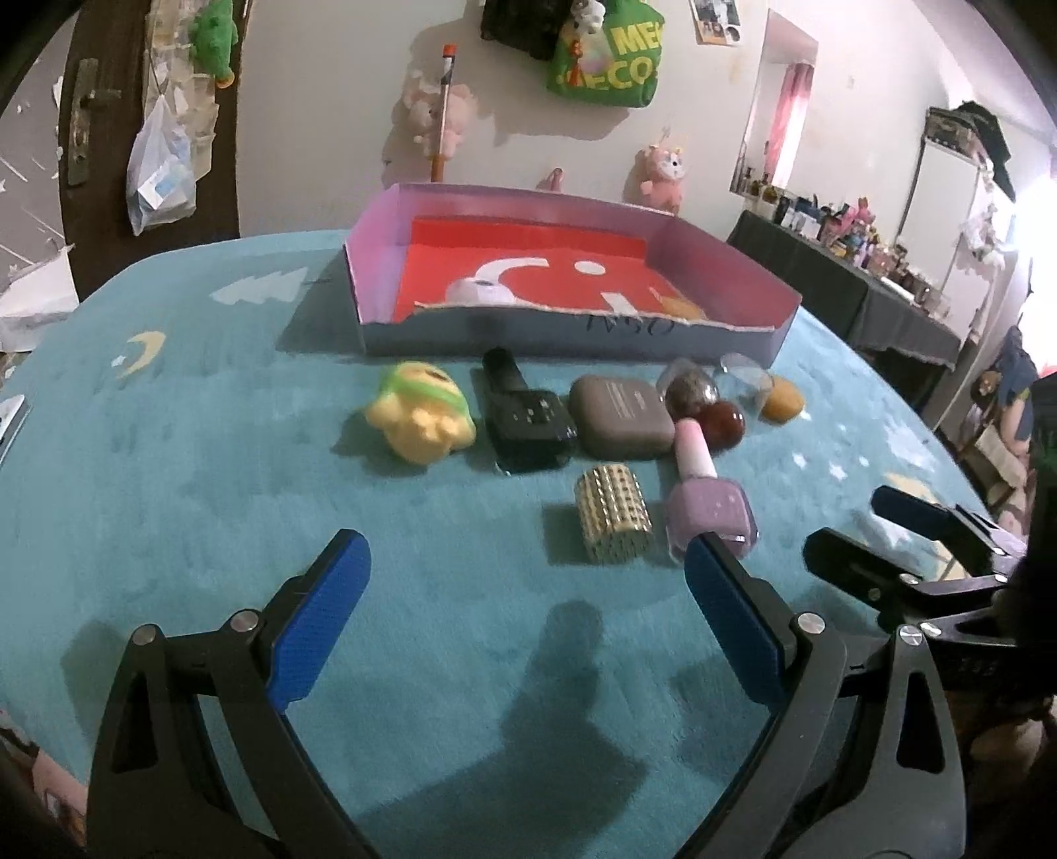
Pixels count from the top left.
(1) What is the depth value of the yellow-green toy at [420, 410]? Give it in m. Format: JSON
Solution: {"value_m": 0.154}
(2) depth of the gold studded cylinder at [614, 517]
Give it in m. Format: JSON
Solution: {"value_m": 0.136}
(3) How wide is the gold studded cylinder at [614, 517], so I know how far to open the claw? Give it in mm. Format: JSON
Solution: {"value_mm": 25}
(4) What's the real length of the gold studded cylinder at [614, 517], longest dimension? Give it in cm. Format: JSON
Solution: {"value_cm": 3.7}
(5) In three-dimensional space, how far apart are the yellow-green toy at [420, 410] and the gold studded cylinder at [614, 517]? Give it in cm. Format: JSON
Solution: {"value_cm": 8.2}
